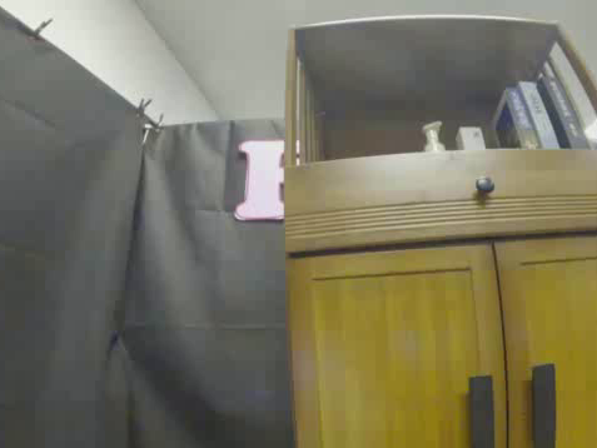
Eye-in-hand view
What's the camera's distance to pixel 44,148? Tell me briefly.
Around 98.2 cm.
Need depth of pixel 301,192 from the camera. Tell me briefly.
Estimated at 63.3 cm.
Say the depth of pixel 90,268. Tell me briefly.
The depth is 103.8 cm.
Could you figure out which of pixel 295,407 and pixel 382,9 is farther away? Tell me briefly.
It's pixel 382,9.
